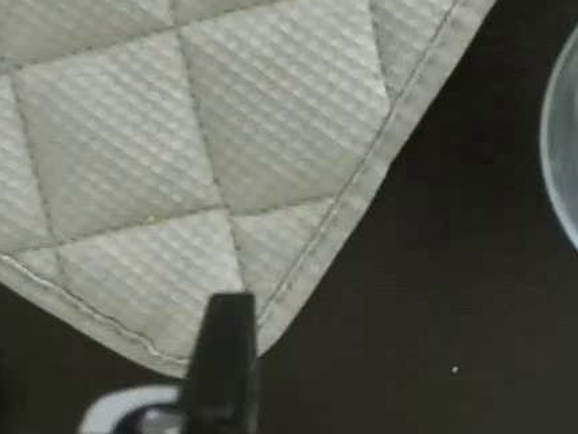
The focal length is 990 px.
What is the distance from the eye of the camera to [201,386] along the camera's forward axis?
126mm

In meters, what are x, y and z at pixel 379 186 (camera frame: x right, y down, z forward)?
(0.026, -0.009, 0.281)

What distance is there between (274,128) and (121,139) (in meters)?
0.044

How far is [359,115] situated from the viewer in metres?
0.275

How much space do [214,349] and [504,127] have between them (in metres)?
0.163

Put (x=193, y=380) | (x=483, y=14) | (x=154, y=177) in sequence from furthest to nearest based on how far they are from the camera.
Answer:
(x=154, y=177)
(x=483, y=14)
(x=193, y=380)

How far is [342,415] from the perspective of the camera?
30.0cm

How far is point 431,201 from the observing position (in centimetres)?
28.3

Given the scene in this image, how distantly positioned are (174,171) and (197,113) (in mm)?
18

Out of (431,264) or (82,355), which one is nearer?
(431,264)

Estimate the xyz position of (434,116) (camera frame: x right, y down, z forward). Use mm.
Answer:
(41, -28, 278)

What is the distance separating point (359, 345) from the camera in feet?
0.968

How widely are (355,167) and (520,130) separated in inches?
1.87

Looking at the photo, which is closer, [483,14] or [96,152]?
[483,14]

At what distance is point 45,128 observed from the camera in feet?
0.949

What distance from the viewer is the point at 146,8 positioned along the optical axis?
28.0 centimetres

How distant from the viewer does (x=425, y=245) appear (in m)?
0.286
